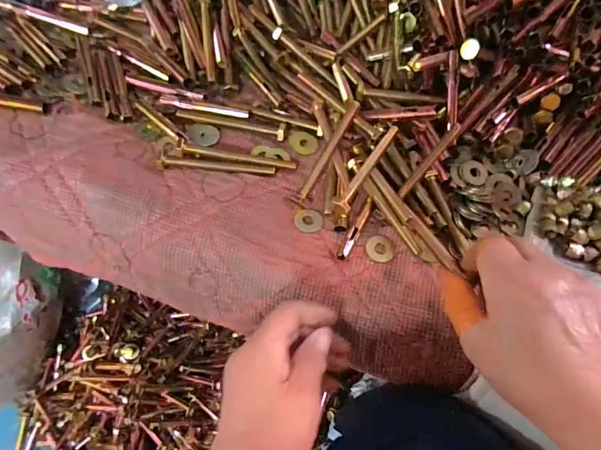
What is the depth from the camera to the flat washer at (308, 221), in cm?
33.6
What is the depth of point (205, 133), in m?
0.366
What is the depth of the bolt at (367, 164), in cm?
33.6
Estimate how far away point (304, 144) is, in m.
0.370
